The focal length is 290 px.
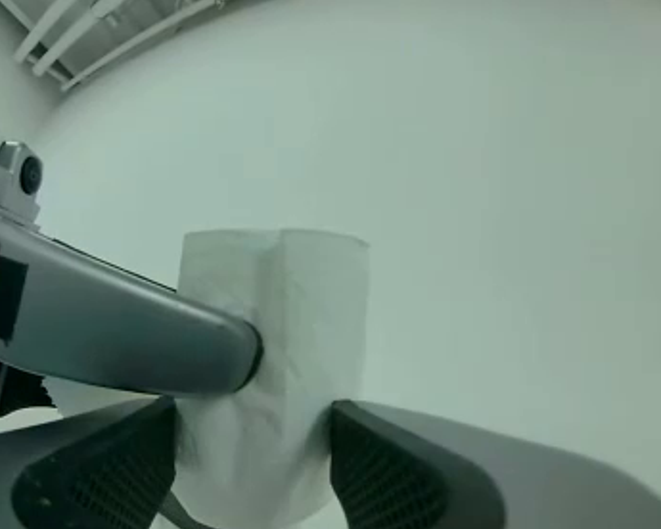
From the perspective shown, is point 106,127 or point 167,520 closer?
point 167,520

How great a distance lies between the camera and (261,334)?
0.10 m

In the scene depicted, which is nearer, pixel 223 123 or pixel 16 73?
pixel 223 123

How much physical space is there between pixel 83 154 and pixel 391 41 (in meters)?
1.06

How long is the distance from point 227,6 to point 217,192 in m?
1.18

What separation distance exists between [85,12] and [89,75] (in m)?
0.59

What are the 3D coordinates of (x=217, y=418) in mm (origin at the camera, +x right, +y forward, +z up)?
(-38, 91, -56)

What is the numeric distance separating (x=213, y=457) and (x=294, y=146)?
1.565 ft

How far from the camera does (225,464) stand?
91mm

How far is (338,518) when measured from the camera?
24.8cm

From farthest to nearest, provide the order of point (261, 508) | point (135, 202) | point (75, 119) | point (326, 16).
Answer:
point (75, 119), point (326, 16), point (135, 202), point (261, 508)

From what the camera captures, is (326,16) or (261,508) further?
(326,16)

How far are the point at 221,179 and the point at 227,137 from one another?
0.392 feet

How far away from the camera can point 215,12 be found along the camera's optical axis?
39.12 inches

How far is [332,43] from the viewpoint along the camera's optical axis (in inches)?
23.53

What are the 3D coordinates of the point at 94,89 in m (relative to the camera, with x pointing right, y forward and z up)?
(-1.260, 1.115, 1.026)

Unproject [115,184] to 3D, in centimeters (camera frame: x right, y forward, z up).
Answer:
(-54.2, 59.4, 21.3)

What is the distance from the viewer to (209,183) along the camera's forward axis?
0.49m

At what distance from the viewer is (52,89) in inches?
53.49

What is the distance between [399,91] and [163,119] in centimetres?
61.4

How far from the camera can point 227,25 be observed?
2.804 ft

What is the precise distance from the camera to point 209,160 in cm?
52.3

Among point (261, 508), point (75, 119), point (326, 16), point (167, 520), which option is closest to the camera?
point (261, 508)
